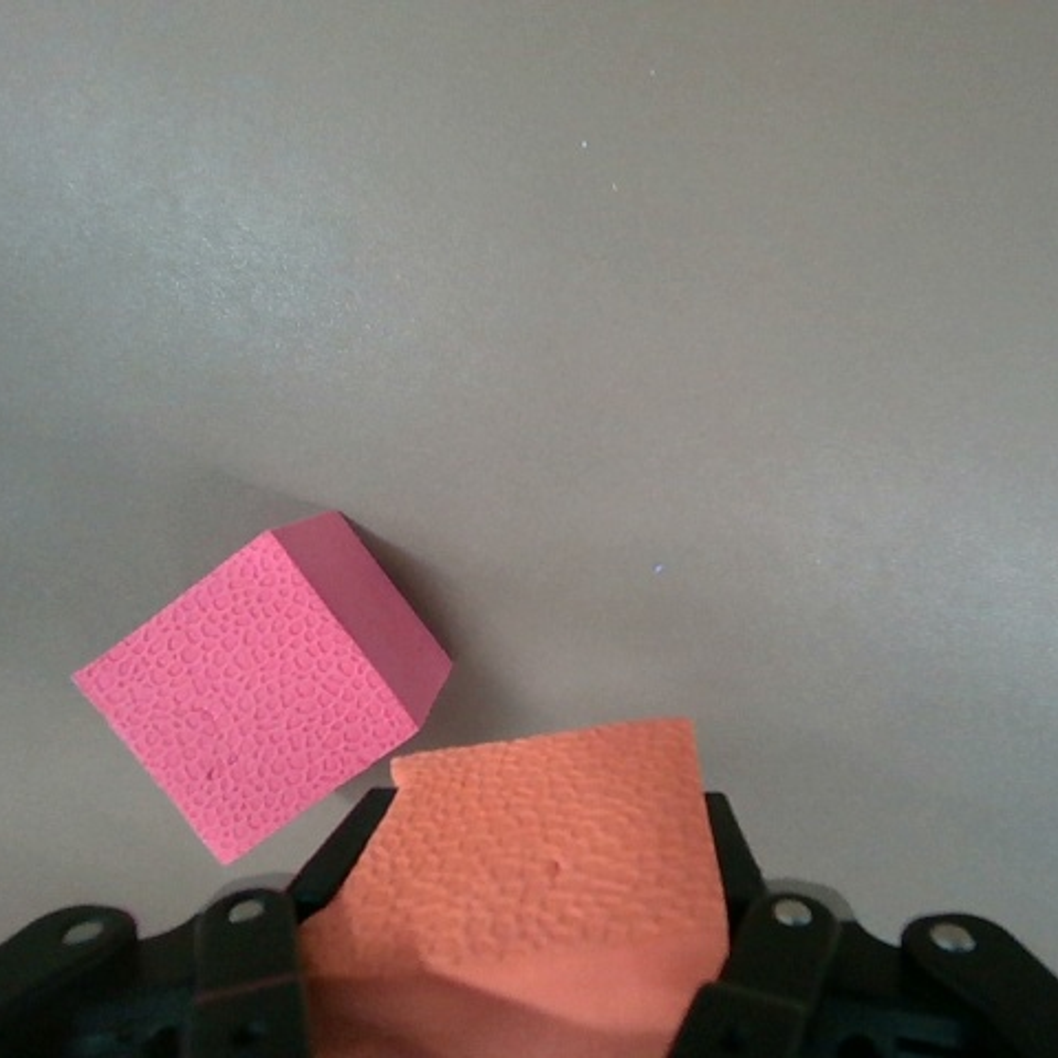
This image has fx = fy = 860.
**Question:** If the robot clears objects from left to right in the image, which does it pick first, the orange block at 545,873 or the pink block at 256,682? Format: JSON
**Answer:** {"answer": "the pink block"}

**Question:** Going to the pink block at 256,682 after the orange block at 545,873, would the gripper head left or right? Format: JSON
**Answer:** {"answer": "left"}

**Question:** Relative to the pink block at 256,682, does the orange block at 545,873 belong to the background or the foreground of the shot? Format: JSON
**Answer:** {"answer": "the foreground"}

